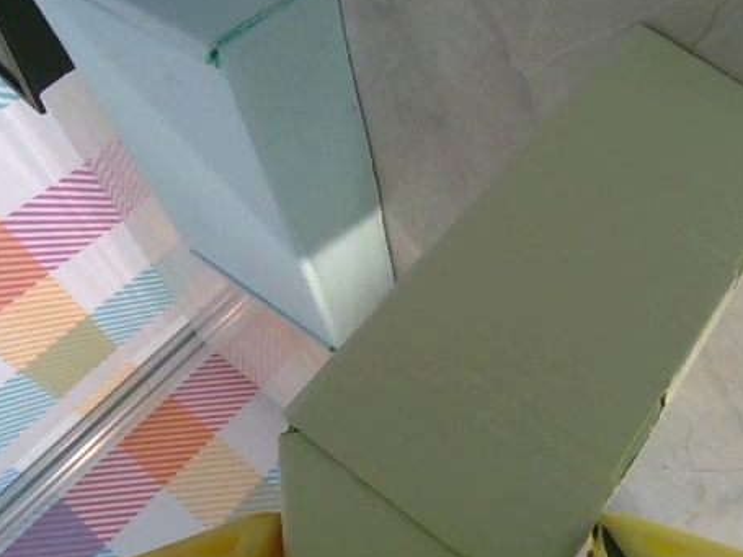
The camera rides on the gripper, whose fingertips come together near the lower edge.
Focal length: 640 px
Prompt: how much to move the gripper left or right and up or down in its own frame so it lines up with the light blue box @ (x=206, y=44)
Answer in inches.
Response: Left 2.2in / up 2.4in.

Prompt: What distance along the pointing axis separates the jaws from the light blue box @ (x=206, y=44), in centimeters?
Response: 10.0cm.

